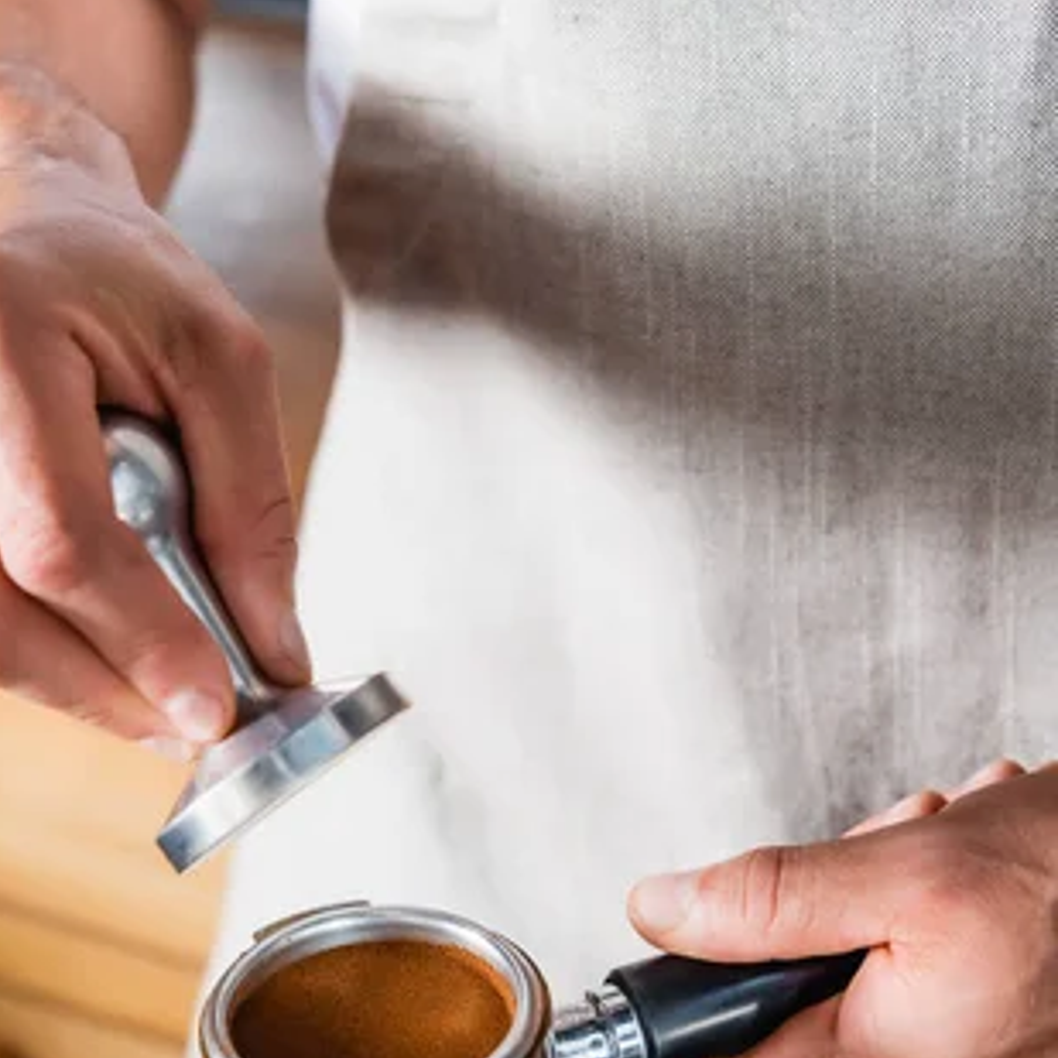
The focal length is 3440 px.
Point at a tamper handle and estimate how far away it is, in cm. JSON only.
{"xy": [172, 539], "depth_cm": 69.9}
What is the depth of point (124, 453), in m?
0.69
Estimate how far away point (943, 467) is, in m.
0.79
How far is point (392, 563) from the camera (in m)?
0.89
